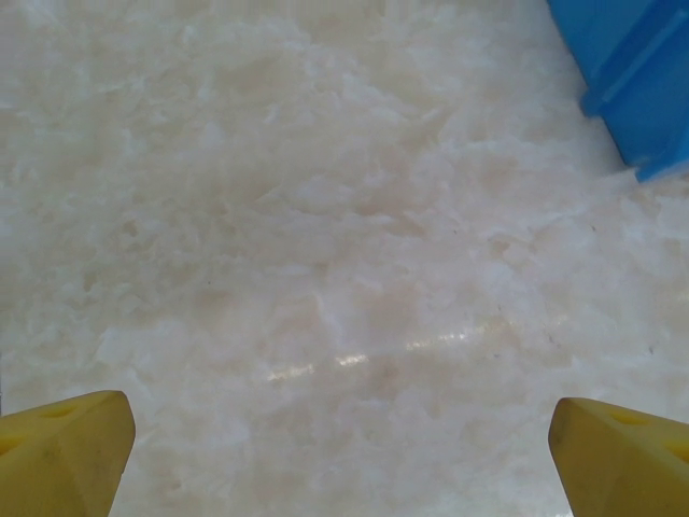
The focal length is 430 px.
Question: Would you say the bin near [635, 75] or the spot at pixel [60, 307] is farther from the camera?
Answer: spot at pixel [60, 307]

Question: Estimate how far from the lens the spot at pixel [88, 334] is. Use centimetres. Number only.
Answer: 30

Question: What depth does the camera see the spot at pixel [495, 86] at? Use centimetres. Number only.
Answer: 31

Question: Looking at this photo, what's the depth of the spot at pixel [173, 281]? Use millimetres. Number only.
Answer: 305

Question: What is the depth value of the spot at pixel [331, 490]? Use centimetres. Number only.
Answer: 27

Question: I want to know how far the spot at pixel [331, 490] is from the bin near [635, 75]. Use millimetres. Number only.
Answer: 308

